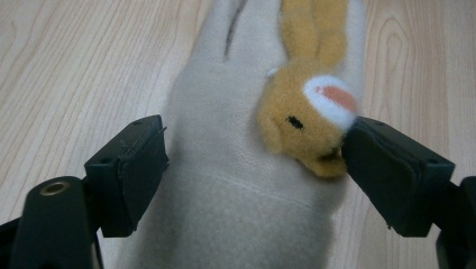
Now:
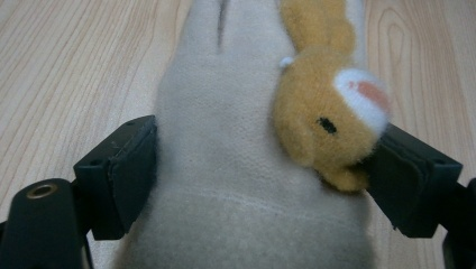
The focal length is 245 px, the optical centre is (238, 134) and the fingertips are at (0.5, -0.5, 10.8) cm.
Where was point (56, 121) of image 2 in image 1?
[95, 109]
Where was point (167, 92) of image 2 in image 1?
[180, 89]
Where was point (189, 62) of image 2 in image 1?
[200, 66]
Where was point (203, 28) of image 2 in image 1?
[214, 39]
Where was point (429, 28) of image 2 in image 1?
[426, 39]
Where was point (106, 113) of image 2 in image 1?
[135, 104]
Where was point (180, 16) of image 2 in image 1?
[199, 18]
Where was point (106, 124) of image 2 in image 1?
[136, 114]
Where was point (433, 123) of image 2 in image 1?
[416, 128]
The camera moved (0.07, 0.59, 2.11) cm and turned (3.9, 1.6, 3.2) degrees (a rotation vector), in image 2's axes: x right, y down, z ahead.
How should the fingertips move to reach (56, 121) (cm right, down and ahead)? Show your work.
Same point in image 1: (95, 109)
Lens distortion: small
With the camera's turn undone = (95, 109) rotated by (-3.9, -1.6, -3.2) degrees = (85, 134)
Shift in x = 85 − 56 = 29 px
Pixels from centre = 85 − 238 = -153 px
Depth = (focal length × move right − pixels from centre × move ahead) / shift = (245 × 0.07 − (-153) × 2.11) / 29 = (17.15 − (-322.83)) / 29 = 339.98 / 29 = 11.7 cm
Right of the camera = (x − centre x) × depth / focal length = (56 − 238) × 11.7 / 245 = -8.7 cm
Down from the camera = (y − centre y) × depth / focal length = (121 − 134) × 11.7 / 245 = -0.6 cm
Offset = (right, down, depth) − fingertips = (-8.7, -0.6, 11.7) − (0.5, -0.5, 10.8) = (-9.2, -0.1, 0.9) cm
Between the fingers? no
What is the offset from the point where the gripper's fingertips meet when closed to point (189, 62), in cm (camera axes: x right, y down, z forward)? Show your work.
Same point in image 1: (200, 66)
Lens distortion: small
With the camera's turn undone = (200, 66) rotated by (-3.9, -1.6, -3.2) degrees = (190, 86)
Shift in y = 86 − 62 = 24 px
Pixels from centre = 86 − 134 = -48 px
Depth = (focal length × move down − pixels from centre × move ahead) / shift = (245 × 0.59 − (-48) × 2.11) / 24 = (144.55 − (-101.28)) / 24 = 245.83 / 24 = 10.2 cm
Right of the camera = (x − centre x) × depth / focal length = (189 − 238) × 10.2 / 245 = -2.0 cm
Down from the camera = (y − centre y) × depth / focal length = (62 − 134) × 10.2 / 245 = -3.0 cm
Offset = (right, down, depth) − fingertips = (-2.0, -3.0, 10.2) − (0.5, -0.5, 10.8) = (-2.5, -2.5, -0.6) cm
Between the fingers? no
